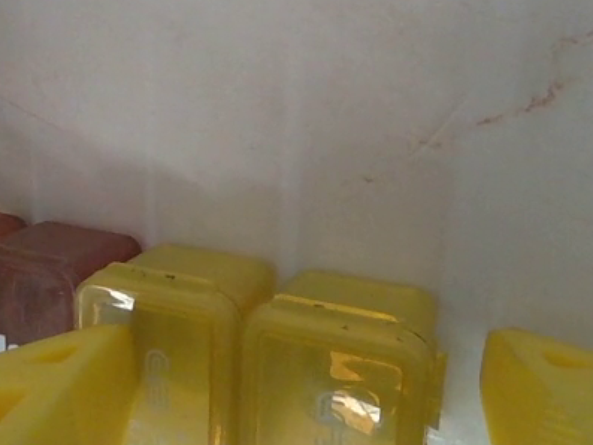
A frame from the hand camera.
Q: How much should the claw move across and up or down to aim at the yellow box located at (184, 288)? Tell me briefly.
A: 1.9 centimetres left and 1.1 centimetres up, roughly.
